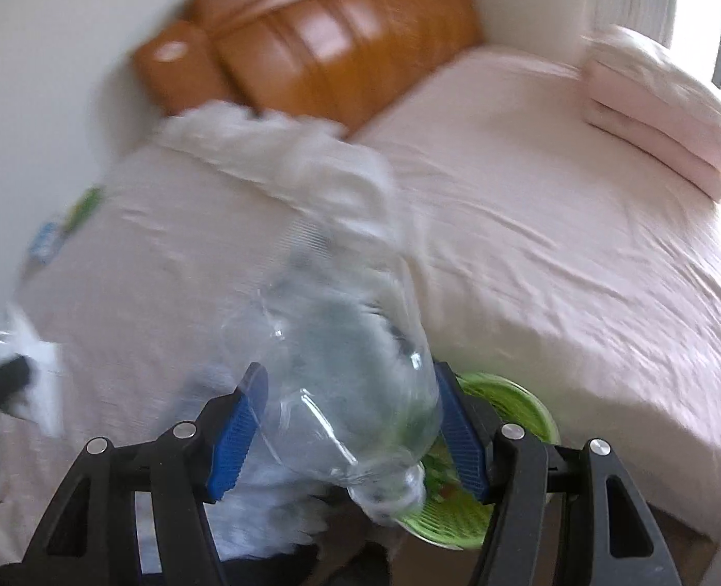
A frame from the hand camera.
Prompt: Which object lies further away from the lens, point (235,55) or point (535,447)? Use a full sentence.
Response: In this photo, of point (235,55) and point (535,447), the more distant one is point (235,55).

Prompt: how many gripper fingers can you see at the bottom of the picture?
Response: there are two gripper fingers.

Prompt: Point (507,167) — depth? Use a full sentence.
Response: Relative to the camera, point (507,167) sits at a depth of 68.8 cm.

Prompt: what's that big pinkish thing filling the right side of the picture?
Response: it's a bed covered with a pale pink sheet.

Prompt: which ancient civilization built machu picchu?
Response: the inca built machu picchu.

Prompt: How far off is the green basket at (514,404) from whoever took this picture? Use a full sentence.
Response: Looking through the camera, the green basket at (514,404) is about 45.2 cm away.

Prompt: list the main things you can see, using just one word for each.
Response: bed, headboard, gripper, plastic, basket, wall

